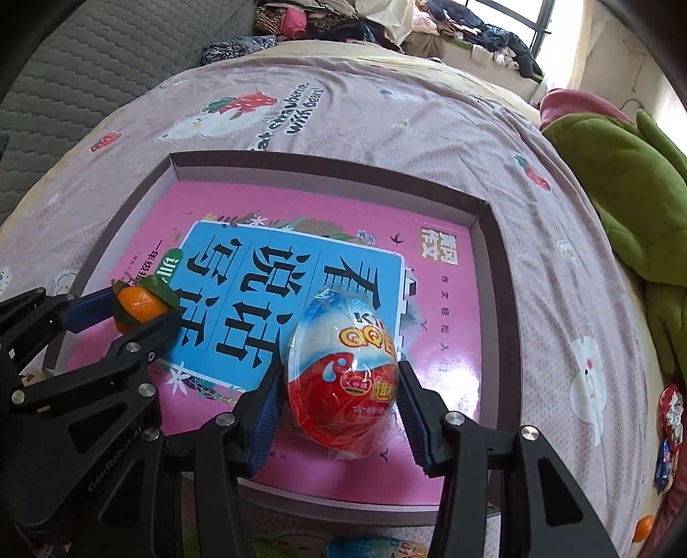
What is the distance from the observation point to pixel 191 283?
0.521 ft

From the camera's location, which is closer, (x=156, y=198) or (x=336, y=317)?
(x=336, y=317)

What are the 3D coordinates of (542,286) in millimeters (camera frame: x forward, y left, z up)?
(189, -183, 13)

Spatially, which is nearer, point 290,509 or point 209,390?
point 290,509

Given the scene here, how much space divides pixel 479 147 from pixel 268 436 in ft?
1.310

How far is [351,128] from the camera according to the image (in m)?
0.272

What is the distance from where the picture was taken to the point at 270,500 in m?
0.088

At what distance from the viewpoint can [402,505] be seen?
0.352ft

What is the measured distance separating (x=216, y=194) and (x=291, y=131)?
129 millimetres

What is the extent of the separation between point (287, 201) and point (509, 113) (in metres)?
0.573

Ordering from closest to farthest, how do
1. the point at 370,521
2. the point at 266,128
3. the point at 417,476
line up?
the point at 370,521 → the point at 417,476 → the point at 266,128

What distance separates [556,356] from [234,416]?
0.224 m

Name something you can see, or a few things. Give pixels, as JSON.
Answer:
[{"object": "green plush blanket", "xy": [635, 205]}]

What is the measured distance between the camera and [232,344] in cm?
14.3

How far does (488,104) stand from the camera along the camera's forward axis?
431 mm

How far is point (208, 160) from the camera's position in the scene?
0.643 feet

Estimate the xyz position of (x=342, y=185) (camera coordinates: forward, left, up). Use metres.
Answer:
(0.202, -0.001, 0.094)

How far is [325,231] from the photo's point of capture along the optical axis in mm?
189
